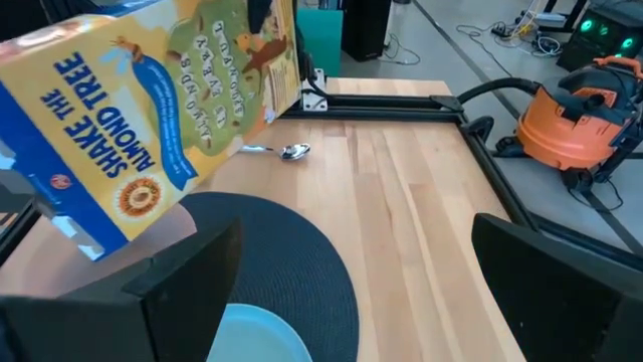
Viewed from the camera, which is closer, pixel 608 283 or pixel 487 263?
pixel 608 283

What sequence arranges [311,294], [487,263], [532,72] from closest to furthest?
[487,263], [311,294], [532,72]

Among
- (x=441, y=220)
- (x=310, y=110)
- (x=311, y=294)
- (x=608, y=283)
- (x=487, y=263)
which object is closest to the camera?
(x=608, y=283)

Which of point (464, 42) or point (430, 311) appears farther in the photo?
point (464, 42)

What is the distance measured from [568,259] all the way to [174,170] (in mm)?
325

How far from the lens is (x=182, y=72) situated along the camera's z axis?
29.5 centimetres

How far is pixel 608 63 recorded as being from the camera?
1659mm

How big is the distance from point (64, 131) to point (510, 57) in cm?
380.9

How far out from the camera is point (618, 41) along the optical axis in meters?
2.683

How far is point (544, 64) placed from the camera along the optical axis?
312.9cm

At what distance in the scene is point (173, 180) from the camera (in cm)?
32.9

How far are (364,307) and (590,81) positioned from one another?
6.328ft

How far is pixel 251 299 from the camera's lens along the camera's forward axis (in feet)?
1.291

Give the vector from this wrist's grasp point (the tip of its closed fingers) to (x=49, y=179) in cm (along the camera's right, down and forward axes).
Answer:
(-20.8, -1.7, 12.8)

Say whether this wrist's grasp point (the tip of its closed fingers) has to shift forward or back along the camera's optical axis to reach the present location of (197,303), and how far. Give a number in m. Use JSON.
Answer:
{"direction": "back", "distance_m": 0.031}

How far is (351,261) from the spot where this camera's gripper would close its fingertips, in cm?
34.7

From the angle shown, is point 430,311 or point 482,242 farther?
point 430,311

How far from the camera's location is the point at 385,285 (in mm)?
418

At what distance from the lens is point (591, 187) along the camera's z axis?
1.837 meters

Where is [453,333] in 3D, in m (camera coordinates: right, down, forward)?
(0.155, 0.180, 0.376)

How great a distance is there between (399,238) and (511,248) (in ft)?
1.304

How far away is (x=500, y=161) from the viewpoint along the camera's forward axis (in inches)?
77.68

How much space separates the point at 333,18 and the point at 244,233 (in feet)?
5.485

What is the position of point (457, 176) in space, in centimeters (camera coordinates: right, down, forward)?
(24.4, -0.2, 57.8)

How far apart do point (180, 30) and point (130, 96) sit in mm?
71

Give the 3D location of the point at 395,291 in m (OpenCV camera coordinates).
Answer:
(0.096, 0.143, 0.413)

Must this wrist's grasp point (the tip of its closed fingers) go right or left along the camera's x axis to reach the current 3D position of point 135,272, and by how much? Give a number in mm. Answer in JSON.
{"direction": "left", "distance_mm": 49}
